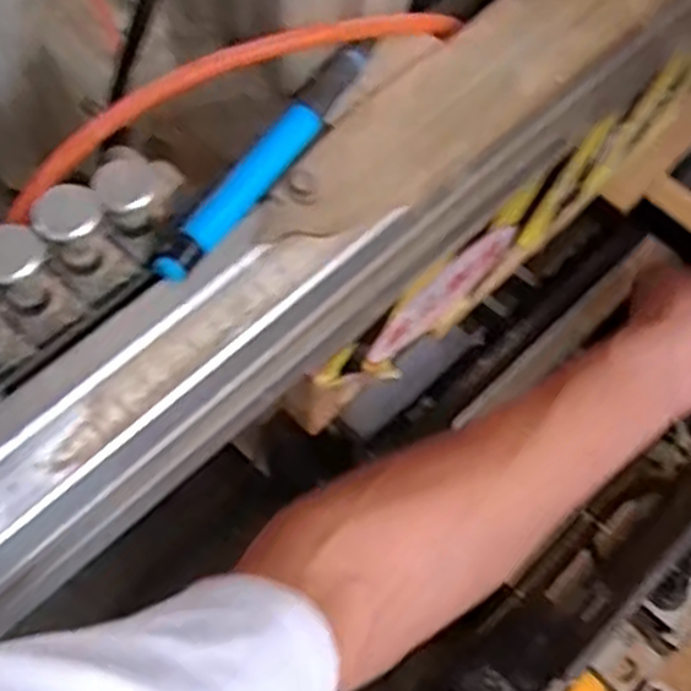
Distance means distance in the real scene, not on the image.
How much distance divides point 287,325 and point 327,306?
0.03 metres

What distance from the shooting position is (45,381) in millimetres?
268

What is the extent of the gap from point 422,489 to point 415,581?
43 millimetres

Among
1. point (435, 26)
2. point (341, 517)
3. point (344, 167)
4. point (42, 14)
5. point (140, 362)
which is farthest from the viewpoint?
point (42, 14)

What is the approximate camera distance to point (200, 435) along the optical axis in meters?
0.32

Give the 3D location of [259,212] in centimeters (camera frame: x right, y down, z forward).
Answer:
(-2.9, -4.5, 29.3)

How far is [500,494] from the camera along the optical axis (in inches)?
16.73

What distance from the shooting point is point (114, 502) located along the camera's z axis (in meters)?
0.30

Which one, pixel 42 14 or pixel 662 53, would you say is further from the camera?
pixel 42 14

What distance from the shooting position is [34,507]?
261mm

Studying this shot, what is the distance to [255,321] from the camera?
0.961 ft

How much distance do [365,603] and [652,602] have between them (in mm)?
329

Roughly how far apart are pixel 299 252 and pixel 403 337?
5.81 inches

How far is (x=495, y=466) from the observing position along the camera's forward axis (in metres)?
0.43

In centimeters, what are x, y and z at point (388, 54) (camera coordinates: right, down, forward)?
(1.6, -10.9, 32.6)

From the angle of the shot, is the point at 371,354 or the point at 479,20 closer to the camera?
the point at 479,20

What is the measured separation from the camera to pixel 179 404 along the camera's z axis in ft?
0.94

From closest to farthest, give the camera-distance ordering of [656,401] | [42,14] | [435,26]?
1. [435,26]
2. [656,401]
3. [42,14]

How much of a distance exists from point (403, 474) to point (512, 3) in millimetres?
212

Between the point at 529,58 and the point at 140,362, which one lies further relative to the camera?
the point at 529,58

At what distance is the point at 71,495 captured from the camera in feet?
0.89

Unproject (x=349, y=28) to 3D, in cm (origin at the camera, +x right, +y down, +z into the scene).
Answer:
(0.1, -11.3, 31.0)

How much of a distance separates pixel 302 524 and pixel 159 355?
0.14 meters
